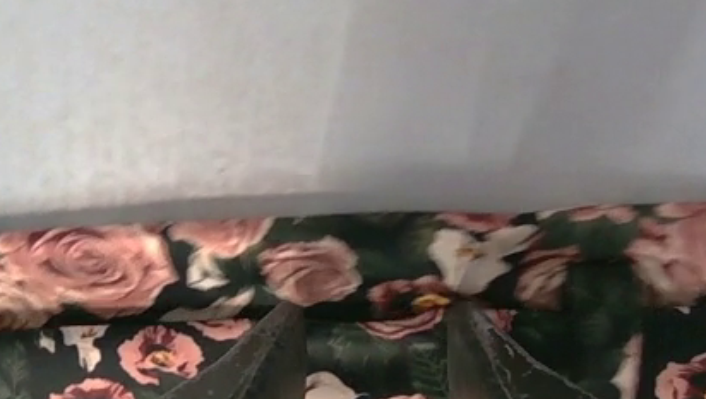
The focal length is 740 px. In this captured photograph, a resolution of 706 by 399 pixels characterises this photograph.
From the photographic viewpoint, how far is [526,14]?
0.123 meters

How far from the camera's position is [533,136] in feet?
0.432

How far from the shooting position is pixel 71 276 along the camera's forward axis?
0.160 metres

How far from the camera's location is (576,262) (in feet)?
0.445

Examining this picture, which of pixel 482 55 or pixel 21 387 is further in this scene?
pixel 21 387

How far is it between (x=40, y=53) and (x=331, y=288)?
0.235ft

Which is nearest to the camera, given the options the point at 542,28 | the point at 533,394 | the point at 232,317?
the point at 533,394

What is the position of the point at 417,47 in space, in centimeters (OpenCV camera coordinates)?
(1.1, -2.6, 12.9)

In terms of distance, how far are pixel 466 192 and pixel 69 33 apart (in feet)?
0.262

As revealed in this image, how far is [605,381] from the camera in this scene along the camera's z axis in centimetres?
13.7

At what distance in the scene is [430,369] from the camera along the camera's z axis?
0.151 m

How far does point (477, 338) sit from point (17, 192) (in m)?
0.103

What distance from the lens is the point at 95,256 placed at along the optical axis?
15.7cm

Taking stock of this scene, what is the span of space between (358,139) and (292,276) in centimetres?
3.1

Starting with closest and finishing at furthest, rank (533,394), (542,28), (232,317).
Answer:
(533,394)
(542,28)
(232,317)

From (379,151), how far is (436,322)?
1.44 inches

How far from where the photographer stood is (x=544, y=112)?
0.129 m

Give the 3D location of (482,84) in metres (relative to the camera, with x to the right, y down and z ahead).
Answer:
(0.023, -0.020, 0.129)

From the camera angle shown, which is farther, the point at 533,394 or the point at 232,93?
the point at 232,93

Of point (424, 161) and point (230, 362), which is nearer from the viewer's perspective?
point (230, 362)

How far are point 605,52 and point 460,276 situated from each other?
48 millimetres

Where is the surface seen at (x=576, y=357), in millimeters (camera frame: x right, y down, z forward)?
(42, 30, 137)

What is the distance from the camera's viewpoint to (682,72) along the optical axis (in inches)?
4.80
